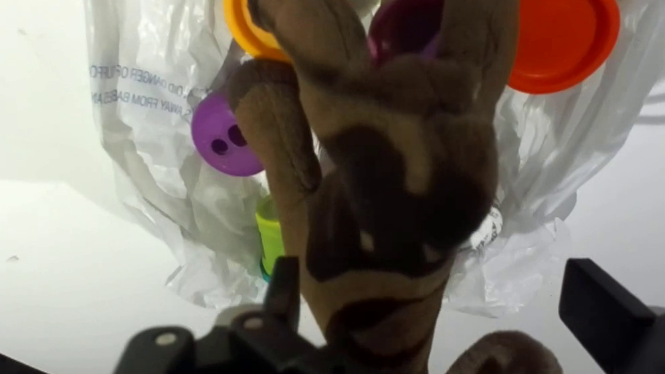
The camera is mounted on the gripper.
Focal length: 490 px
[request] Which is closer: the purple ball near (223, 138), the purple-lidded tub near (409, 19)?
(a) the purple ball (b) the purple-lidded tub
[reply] b
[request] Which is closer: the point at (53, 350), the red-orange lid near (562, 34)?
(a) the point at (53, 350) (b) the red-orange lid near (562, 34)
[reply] b
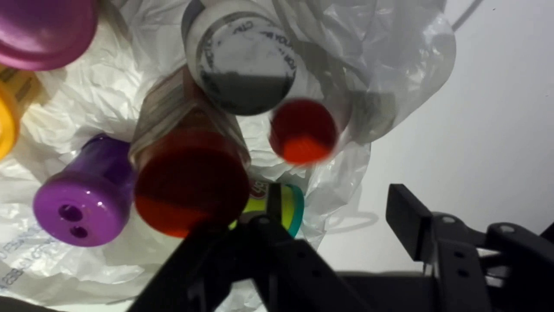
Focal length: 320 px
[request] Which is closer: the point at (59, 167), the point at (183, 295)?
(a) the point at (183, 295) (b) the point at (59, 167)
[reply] a
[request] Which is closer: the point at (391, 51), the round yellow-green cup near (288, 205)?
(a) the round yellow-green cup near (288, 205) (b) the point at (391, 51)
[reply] b
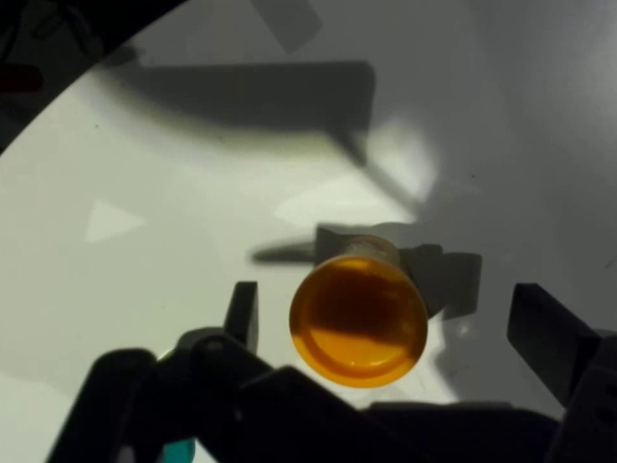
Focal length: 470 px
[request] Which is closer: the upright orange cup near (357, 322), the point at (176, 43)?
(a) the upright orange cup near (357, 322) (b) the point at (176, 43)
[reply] a
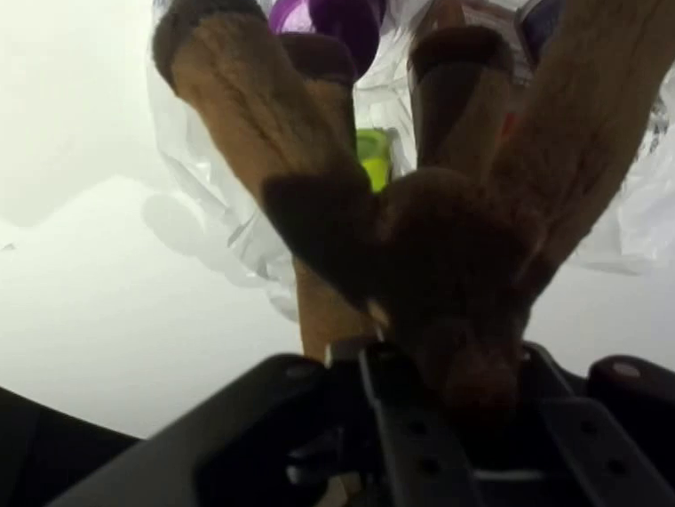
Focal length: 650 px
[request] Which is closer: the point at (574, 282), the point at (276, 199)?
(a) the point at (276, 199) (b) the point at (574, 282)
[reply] a
